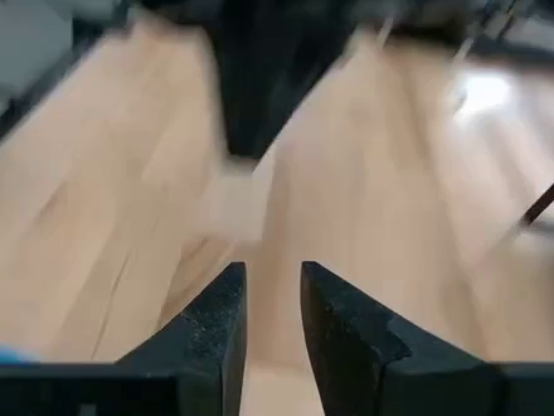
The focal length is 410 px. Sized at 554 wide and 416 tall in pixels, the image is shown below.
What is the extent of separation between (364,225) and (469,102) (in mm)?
257

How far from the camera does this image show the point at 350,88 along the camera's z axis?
0.422m

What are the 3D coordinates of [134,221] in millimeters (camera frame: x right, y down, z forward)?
(-88, 8, 244)

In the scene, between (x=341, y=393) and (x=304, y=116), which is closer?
(x=341, y=393)

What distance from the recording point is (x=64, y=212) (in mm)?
236

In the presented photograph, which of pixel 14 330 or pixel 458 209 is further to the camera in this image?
pixel 458 209

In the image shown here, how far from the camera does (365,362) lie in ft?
0.217

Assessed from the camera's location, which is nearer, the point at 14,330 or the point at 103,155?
the point at 14,330

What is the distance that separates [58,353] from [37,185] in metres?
0.115

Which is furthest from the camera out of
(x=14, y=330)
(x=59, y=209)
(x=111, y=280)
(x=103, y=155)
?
(x=103, y=155)

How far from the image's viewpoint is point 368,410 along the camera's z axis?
6.6cm

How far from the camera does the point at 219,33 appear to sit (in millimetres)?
189

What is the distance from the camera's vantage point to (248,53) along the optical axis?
18.5 centimetres

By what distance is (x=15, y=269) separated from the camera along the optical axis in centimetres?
20.4

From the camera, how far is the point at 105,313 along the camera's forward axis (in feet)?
0.656

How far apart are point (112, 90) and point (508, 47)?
0.507 metres

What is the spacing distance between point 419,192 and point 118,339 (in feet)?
0.804

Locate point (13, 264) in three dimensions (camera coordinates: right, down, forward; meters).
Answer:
(-0.141, 0.030, 0.205)

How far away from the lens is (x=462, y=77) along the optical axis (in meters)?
0.501

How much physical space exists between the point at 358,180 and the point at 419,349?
0.266 metres

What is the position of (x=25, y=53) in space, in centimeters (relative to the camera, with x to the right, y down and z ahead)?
(-103.4, -63.6, 157.4)

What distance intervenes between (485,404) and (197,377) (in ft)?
0.104

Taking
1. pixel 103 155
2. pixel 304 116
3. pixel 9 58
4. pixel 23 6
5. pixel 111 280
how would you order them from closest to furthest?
1. pixel 111 280
2. pixel 103 155
3. pixel 304 116
4. pixel 9 58
5. pixel 23 6
